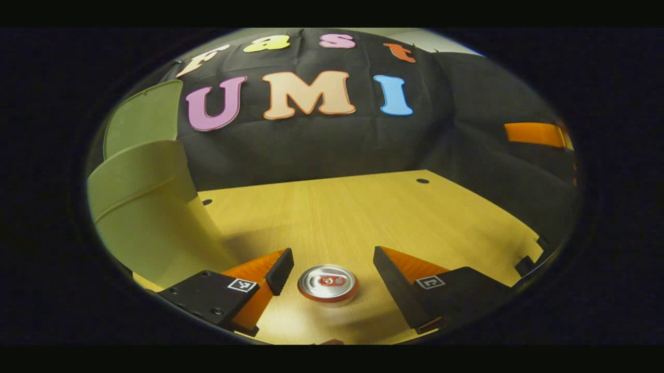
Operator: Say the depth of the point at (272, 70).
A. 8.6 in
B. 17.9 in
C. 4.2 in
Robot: B.
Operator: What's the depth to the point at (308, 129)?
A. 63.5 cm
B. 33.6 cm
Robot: A.
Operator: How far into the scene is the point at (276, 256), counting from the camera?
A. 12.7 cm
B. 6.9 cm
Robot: A.
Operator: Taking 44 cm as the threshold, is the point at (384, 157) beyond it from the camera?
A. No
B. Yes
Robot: B.
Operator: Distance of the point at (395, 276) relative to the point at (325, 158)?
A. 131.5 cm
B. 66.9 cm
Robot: B.
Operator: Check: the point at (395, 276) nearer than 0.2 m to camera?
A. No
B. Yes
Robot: B.
